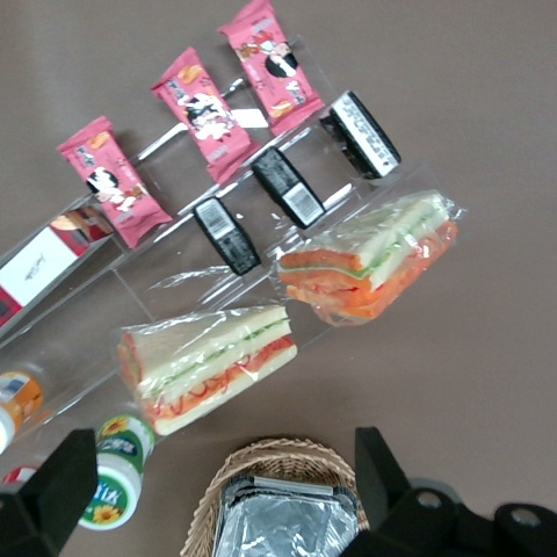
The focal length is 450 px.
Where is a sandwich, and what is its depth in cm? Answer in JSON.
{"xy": [187, 364], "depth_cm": 30.6}
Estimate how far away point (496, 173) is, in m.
0.519
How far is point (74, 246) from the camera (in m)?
0.413
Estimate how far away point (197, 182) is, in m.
0.513
